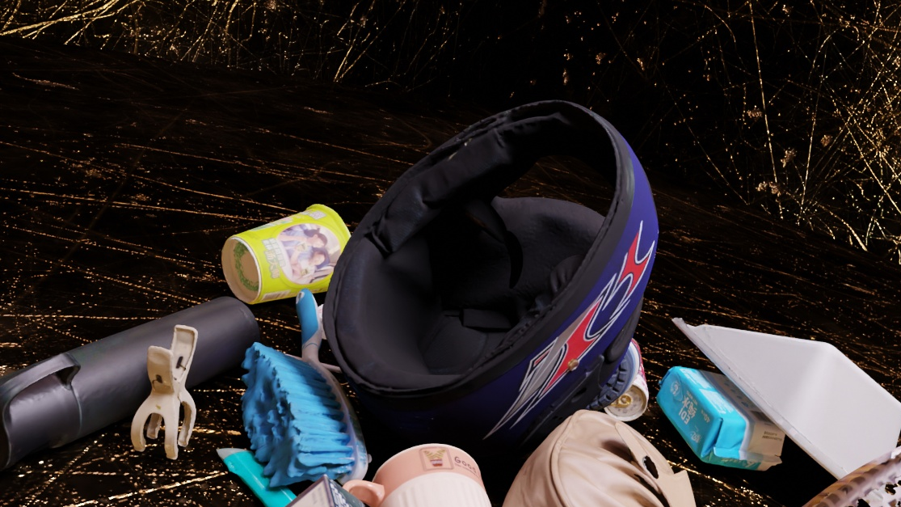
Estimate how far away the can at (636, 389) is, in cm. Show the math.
Edge pixels: (636, 341), (606, 414)
Real span across the view ≈ 9.3 cm
Span in the image = √((636 - 606)² + (414 - 341)²) = 79 px
Focal length ≈ 740 px
Depth = focal length · real span / span in the image = 740 · 9.3 / 79 = 87.1 cm
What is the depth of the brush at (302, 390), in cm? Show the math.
Edge pixels: (301, 290), (362, 479)
Real span across the view ≈ 18.3 cm
Span in the image = √((362 - 301)² + (479 - 290)²) = 199 px
Depth = focal length · real span / span in the image = 740 · 18.3 / 199 = 68.1 cm
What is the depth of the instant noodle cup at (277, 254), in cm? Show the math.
Edge pixels: (226, 282), (350, 234)
Real span across the view ≈ 15.7 cm
Span in the image = √((350 - 226)² + (282 - 234)²) = 133 px
Depth = focal length · real span / span in the image = 740 · 15.7 / 133 = 87.4 cm
